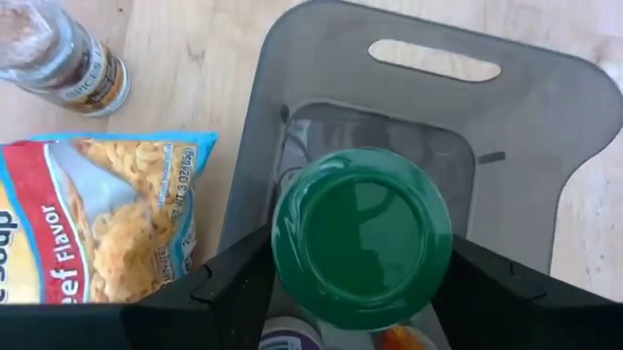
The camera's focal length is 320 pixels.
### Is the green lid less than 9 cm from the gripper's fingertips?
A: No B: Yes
B

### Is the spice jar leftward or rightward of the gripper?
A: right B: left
B

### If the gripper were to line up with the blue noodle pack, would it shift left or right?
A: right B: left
B

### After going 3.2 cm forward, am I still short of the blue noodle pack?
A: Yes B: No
B

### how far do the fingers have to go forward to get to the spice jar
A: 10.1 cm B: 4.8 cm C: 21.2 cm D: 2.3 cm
B

